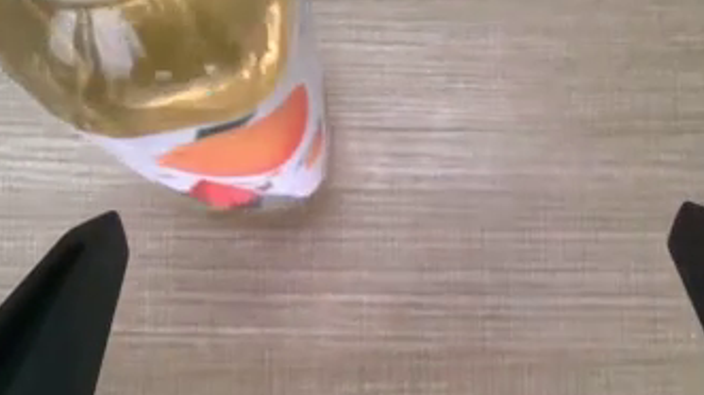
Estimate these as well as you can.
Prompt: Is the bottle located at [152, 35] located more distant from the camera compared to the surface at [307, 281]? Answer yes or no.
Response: No

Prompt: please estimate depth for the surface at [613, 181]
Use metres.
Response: 0.259 metres

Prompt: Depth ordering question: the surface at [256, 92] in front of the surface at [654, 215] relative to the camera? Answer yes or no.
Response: Yes

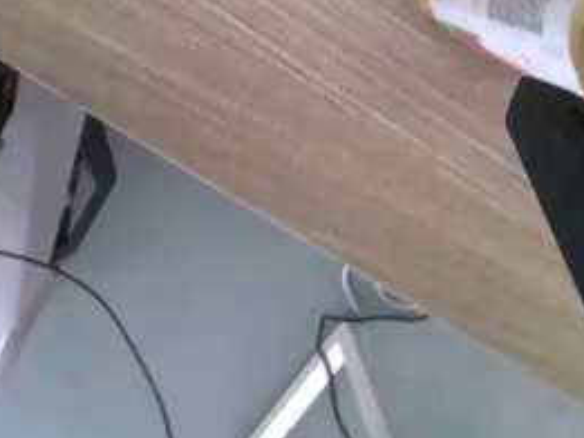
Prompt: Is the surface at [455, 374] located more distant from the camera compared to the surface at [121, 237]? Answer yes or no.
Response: Yes

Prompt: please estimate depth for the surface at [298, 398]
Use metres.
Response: 1.265 metres

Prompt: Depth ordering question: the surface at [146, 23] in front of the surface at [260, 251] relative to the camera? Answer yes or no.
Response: Yes

